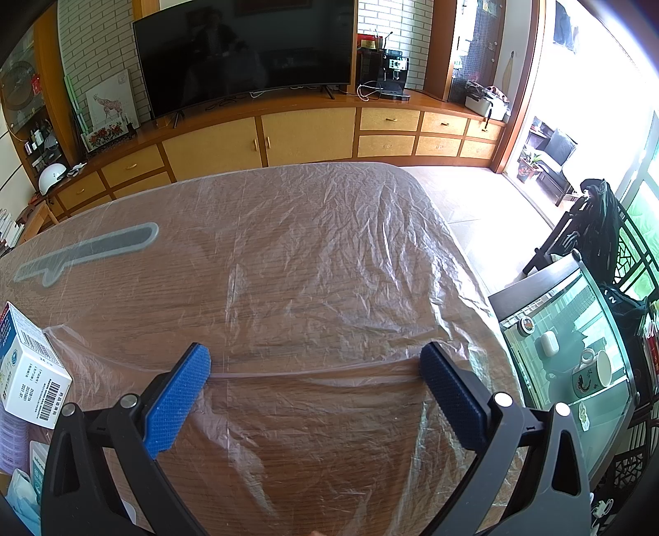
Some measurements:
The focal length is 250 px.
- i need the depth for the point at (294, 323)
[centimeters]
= 12.7
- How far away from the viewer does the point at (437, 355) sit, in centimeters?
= 9.6
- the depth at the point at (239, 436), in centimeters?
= 9.4
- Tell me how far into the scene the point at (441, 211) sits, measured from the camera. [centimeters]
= 133.6
